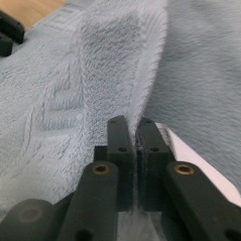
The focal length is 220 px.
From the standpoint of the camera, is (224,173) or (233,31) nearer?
(224,173)

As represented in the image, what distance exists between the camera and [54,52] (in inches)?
8.77

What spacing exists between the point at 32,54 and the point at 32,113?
0.088m

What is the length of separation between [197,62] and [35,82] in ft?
0.472

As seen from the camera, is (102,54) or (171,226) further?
(102,54)

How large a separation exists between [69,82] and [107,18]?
59 mm

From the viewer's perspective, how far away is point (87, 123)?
0.148m

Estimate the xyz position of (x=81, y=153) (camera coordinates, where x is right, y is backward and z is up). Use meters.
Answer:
(-0.026, -0.143, -0.022)

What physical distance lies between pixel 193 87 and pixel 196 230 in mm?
130

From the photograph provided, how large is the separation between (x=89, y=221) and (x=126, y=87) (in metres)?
0.103

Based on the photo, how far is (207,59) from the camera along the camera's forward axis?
178 millimetres

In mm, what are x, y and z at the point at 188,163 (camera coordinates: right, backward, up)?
(22, -74, -14)

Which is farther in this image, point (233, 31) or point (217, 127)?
point (233, 31)

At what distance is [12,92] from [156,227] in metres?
0.179

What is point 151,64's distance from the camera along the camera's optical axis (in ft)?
0.455

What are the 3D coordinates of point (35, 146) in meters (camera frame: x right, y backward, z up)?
(-0.065, -0.165, -0.020)

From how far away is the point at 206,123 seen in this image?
0.456 ft

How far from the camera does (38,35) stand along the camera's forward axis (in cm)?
25.0

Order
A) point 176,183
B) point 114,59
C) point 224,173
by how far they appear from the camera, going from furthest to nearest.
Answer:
point 114,59
point 224,173
point 176,183

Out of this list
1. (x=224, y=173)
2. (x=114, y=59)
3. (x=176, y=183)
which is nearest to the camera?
(x=176, y=183)

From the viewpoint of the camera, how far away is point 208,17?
8.07 inches

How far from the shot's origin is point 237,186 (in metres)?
0.104

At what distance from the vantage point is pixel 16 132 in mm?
174
